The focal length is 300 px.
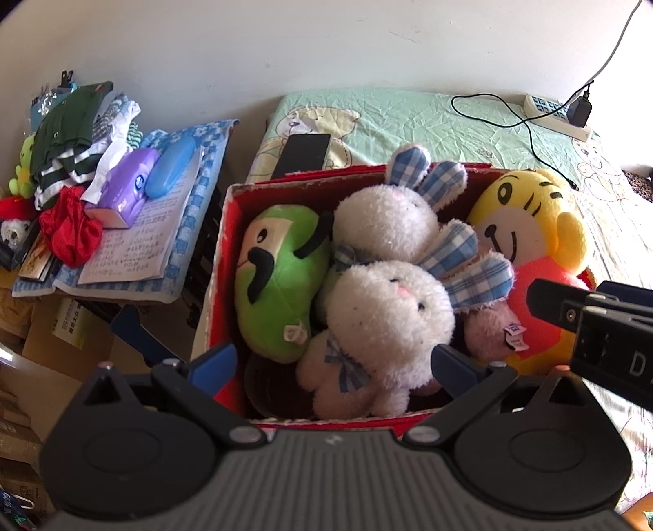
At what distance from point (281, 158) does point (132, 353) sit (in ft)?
3.80

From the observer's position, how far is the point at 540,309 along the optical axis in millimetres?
108

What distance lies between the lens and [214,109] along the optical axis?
0.61 metres

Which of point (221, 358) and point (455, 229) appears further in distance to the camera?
point (455, 229)

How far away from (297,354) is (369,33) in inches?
22.90

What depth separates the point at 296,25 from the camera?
44.3 cm

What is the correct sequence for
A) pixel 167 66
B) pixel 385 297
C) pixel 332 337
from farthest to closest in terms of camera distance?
1. pixel 167 66
2. pixel 332 337
3. pixel 385 297

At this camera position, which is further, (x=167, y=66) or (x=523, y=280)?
(x=167, y=66)

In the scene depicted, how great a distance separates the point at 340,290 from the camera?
17.4cm

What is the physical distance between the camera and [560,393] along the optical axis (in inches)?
2.78

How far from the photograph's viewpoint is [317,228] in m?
0.21

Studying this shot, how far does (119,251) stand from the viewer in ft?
1.30

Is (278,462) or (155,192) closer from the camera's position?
(278,462)

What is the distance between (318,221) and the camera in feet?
0.70

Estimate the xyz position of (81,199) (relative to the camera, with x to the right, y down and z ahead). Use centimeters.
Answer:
(-43.4, -12.3, 37.0)

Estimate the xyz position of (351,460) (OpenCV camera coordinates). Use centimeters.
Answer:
(0.3, 3.7, 5.2)

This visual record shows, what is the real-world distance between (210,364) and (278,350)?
0.09 metres

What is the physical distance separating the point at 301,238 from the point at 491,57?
59.2 centimetres

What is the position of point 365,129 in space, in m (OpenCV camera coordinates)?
(0.049, -0.243, 0.479)

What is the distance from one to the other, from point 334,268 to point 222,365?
0.440 ft

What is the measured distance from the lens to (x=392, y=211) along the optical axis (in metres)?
0.20

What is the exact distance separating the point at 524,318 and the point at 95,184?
0.62m

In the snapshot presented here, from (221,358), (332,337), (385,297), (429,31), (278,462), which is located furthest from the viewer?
(429,31)
